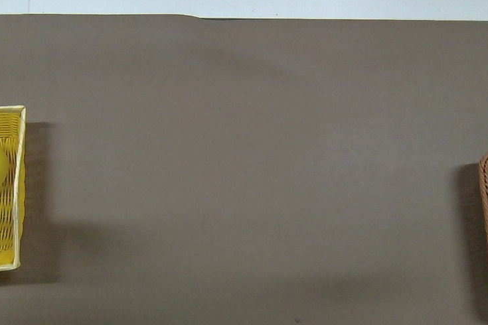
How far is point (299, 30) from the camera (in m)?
0.931
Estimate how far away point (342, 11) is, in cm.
94.0
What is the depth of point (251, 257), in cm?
86.2
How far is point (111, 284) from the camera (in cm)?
85.2
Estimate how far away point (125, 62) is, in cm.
92.1
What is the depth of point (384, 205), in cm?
88.7
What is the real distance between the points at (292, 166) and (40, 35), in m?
0.576
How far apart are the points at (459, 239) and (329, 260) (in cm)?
25.5
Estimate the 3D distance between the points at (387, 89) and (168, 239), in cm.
52.9
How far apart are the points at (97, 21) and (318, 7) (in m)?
0.456
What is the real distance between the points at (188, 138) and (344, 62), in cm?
35.5
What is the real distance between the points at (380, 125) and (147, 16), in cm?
52.0
